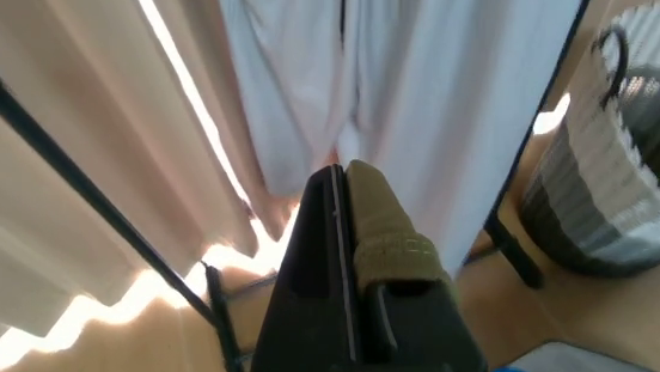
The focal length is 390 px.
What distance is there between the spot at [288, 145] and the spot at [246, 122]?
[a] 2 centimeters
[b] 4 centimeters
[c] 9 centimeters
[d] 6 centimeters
c

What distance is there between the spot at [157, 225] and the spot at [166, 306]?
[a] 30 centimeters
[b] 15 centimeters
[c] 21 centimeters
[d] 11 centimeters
a

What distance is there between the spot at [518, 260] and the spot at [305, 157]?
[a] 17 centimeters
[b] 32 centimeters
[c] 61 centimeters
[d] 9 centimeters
c

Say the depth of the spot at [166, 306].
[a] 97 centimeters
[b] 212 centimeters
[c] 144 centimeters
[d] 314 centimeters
a

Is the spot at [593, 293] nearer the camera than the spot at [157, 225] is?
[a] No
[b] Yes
a

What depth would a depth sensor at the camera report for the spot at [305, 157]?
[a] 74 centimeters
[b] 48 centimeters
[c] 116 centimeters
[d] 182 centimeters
a

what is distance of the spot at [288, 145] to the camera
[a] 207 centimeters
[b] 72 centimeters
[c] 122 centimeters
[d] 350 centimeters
b

